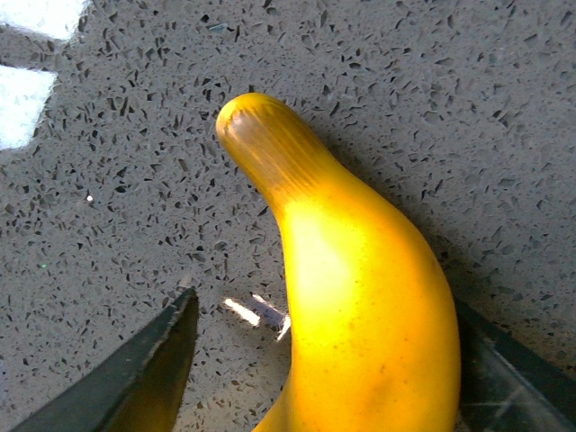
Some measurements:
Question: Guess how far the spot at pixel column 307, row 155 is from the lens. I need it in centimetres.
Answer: 7.7

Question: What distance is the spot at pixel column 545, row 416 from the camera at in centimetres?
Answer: 6.4

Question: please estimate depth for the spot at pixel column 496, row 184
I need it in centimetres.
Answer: 9.1

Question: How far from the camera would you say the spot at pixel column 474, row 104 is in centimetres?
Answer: 8.6

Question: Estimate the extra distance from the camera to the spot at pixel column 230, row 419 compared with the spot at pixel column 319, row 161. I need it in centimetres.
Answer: 4.5

